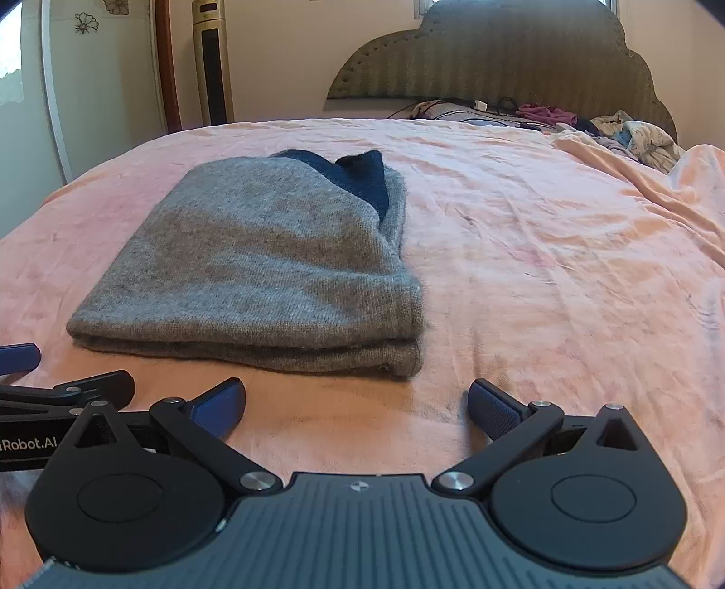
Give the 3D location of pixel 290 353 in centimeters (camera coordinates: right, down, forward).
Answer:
(-3.1, 2.2, 15.1)

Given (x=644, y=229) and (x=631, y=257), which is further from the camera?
(x=644, y=229)

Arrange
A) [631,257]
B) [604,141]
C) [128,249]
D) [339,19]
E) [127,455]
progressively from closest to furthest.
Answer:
1. [127,455]
2. [128,249]
3. [631,257]
4. [604,141]
5. [339,19]

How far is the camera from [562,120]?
1.072m

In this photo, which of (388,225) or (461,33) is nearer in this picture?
(388,225)

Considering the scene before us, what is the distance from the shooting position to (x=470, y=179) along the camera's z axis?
1.175ft

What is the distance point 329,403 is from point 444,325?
0.075 m

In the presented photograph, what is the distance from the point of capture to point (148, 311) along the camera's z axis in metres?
0.158

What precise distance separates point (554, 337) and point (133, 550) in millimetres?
197

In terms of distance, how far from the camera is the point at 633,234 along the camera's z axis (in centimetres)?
26.2

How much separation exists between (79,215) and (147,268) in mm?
298

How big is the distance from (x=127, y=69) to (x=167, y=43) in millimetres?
286

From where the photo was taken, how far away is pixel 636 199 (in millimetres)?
363

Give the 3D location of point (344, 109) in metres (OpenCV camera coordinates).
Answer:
(-0.064, -0.856, 1.314)

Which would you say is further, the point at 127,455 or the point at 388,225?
the point at 388,225

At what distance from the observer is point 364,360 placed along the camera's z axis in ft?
0.479

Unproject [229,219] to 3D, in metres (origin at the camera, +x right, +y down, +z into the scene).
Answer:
(-0.084, -0.055, 0.206)

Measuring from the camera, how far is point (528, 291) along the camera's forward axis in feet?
0.646

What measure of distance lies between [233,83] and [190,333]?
1.517 m

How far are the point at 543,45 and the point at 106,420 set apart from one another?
182.1 cm

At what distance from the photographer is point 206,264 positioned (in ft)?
0.618

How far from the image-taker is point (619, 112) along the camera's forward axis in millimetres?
1104

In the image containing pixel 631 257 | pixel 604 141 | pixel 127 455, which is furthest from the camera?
pixel 604 141
